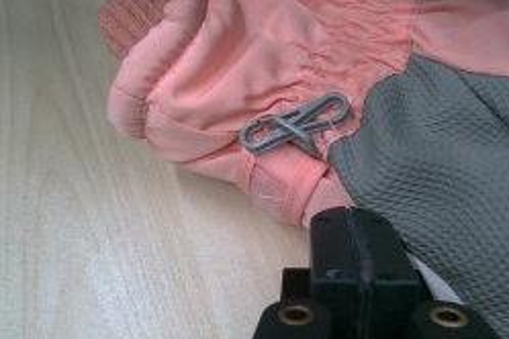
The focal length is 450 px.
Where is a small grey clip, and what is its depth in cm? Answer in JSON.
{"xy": [289, 125], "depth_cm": 10.9}
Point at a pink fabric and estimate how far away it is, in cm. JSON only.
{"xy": [213, 50], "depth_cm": 11.0}
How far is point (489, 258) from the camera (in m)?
0.086
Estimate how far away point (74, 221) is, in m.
0.144
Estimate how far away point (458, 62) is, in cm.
10.4
